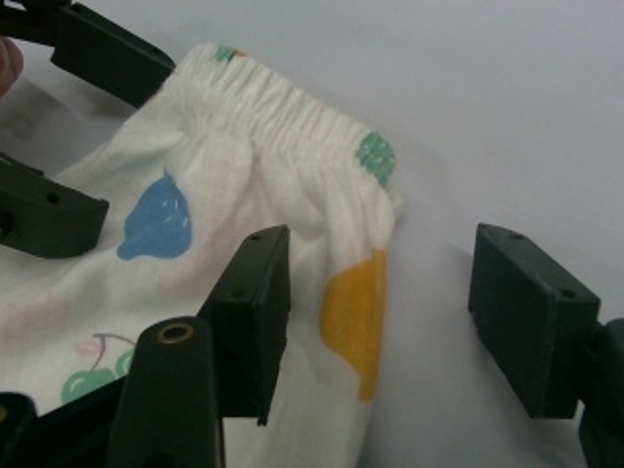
From the camera's point of view, is point (256, 129) or point (63, 41) farther away? -> point (63, 41)
Estimate the true distance between point (414, 258) and point (256, 129). (in millimetres) -> 57 mm
Can you tell if point (367, 348) is more than 200 mm away from the camera? Reply YES or NO. -> NO
How do point (86, 114) and point (504, 82) compare, which is closer to the camera? -> point (504, 82)
Tell me: point (414, 258) or point (467, 41), which is nearer the camera? -> point (414, 258)
